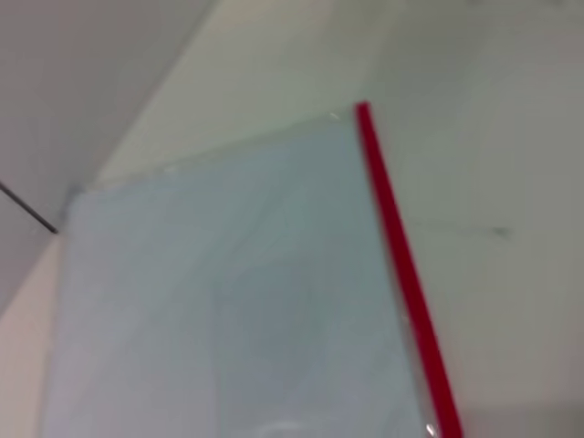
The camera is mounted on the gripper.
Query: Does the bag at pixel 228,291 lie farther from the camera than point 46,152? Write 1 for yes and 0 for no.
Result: 0
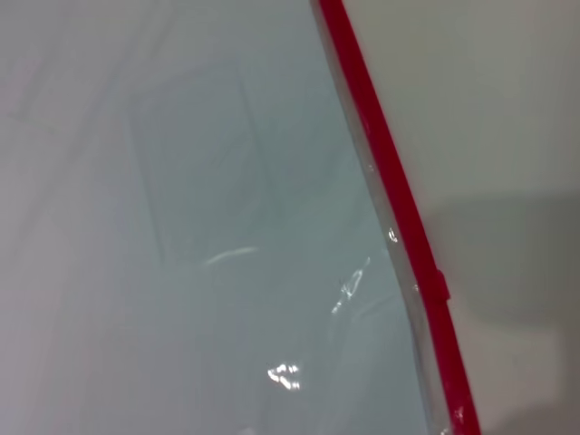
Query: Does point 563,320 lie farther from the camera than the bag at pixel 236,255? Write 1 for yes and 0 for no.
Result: 0
